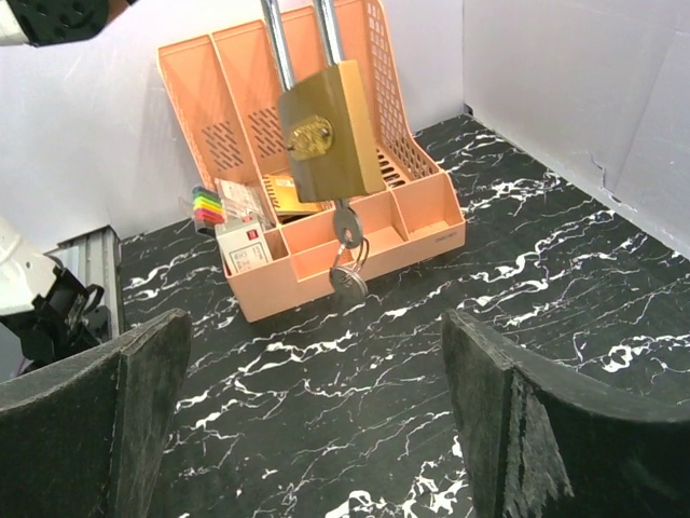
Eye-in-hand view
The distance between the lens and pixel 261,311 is 0.623 m.
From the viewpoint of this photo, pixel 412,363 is 0.544 m away.
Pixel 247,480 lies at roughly 0.475 m from the camera.
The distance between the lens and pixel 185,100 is 0.721 m.
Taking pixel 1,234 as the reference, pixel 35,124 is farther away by 0.223 m.
